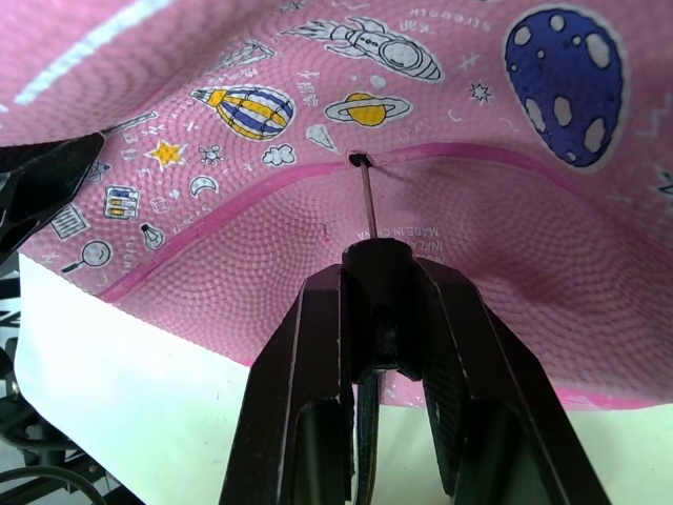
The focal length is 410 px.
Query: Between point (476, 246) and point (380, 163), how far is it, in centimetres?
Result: 3.8
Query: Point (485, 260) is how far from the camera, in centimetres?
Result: 10.8
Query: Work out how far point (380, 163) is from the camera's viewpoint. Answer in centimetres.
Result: 12.5
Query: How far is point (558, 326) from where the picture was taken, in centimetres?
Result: 9.6
